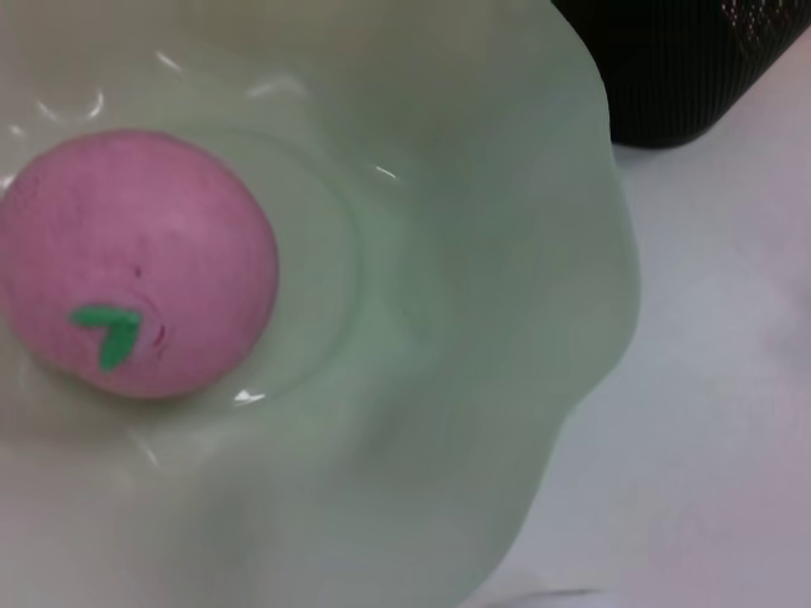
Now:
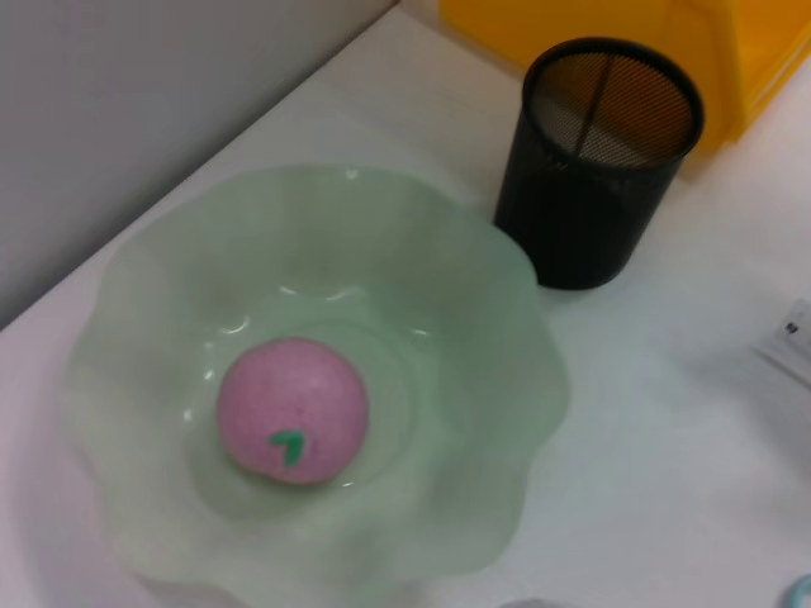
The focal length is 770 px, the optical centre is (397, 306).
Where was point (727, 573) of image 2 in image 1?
out of view
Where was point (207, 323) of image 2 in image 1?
[18, 93]
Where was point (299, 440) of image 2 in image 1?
[131, 324]
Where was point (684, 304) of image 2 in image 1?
[792, 198]
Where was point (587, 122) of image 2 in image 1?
out of view
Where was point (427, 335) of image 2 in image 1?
[396, 180]
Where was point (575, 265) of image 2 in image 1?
[653, 104]
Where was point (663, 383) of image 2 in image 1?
[746, 313]
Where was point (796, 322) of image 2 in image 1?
out of view
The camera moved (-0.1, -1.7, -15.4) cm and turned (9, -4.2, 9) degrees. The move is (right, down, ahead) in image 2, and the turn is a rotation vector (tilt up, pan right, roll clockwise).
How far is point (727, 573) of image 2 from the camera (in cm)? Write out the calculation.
In image 1: out of view, so can't triangulate
Depth ≈ 35.4 cm
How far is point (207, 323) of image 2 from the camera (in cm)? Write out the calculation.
In image 1: (18, 93)
Lens distortion: small
With the camera's turn undone = (18, 93) rotated by (-9, 4.2, -9) degrees = (76, 277)
Disparity in x = 76 - 207 = -131 px
Pixels from centre = 76 - 397 = -321 px
Depth = (focal length × move right - pixels from centre × move ahead) / disparity = (770 × (-0.1) - (-321) × (-15.4)) / (-131) = (-77 - 4943.4) / (-131) = -5020.4 / (-131) = 38.3 cm
